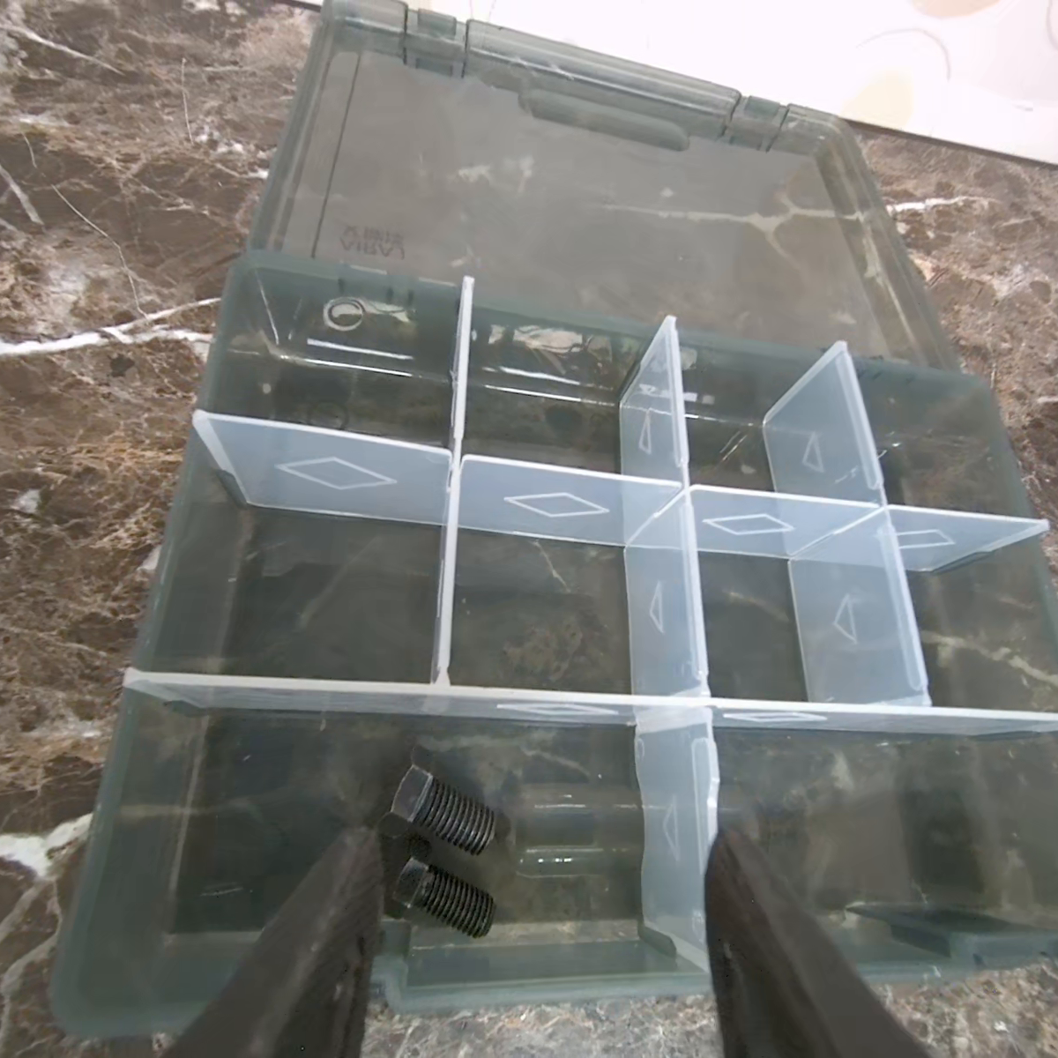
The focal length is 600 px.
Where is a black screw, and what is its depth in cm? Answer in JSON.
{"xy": [431, 806], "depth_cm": 17.6}
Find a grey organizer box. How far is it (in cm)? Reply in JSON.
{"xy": [654, 567], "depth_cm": 20.0}
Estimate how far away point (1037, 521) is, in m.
0.21
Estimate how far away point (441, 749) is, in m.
0.20
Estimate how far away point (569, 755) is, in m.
0.20
